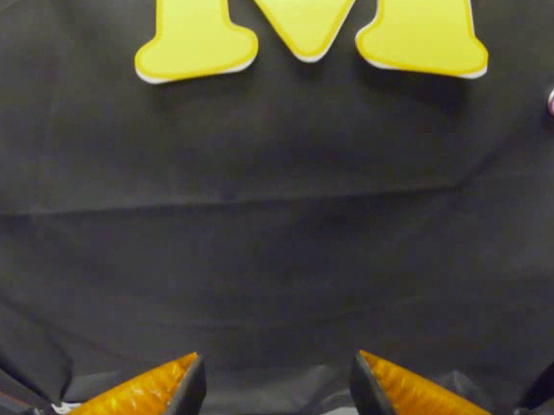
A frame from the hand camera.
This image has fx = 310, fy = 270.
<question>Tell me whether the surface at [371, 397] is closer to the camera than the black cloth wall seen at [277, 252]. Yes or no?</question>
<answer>yes</answer>
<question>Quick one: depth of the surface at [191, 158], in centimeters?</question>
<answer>approximately 33.0 cm</answer>
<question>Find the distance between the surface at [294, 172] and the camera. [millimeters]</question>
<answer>approximately 346 mm</answer>
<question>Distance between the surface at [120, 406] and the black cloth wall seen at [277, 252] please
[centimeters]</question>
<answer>approximately 33.8 cm</answer>
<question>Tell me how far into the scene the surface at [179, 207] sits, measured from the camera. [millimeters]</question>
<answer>approximately 365 mm</answer>
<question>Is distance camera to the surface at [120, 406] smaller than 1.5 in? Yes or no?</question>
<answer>no</answer>
